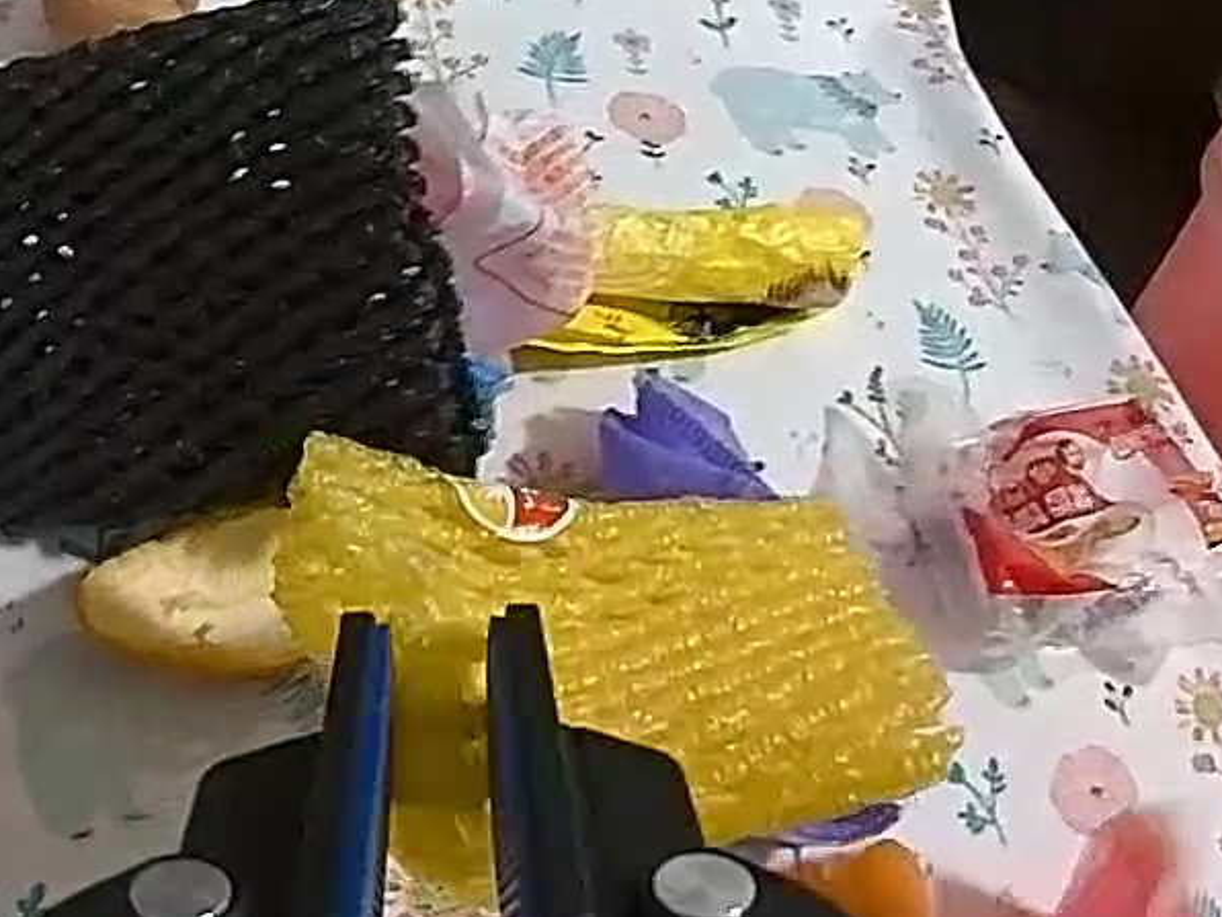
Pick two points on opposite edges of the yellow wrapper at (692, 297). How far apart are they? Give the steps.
Real size ≈ 3.3 cm
Edges: (692, 209), (693, 352)
Size in the image = √((693 − 692)² + (352 − 209)²) = 143 px
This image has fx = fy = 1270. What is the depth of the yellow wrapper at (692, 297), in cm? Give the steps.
Distance = focal length × real size ÷ size in the image = 1270 × 3.3 ÷ 143 = 29.3 cm
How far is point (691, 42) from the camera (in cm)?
36.4
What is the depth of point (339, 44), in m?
0.184
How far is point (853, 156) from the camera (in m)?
0.348
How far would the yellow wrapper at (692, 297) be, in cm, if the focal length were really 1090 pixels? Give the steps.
Distance = focal length × real size ÷ size in the image = 1090 × 3.3 ÷ 143 = 25.2 cm
